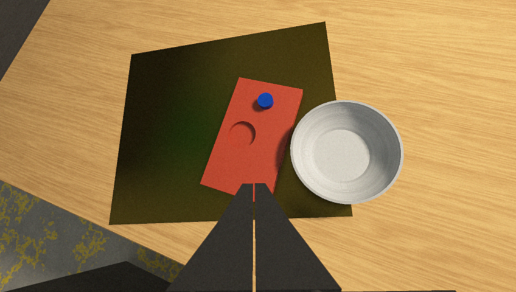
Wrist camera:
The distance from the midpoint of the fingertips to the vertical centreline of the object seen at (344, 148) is 3.9 inches.
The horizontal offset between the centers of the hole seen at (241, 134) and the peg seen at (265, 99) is 2.3 inches.
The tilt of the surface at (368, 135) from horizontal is 40°.
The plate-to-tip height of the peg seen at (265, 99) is 0.4 inches.
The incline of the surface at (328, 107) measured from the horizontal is 60°.
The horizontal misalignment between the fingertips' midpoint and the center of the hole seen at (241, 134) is 4.3 inches.
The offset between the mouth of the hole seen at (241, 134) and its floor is 0.3 inches.
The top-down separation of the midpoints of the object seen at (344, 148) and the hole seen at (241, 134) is 5.4 inches.
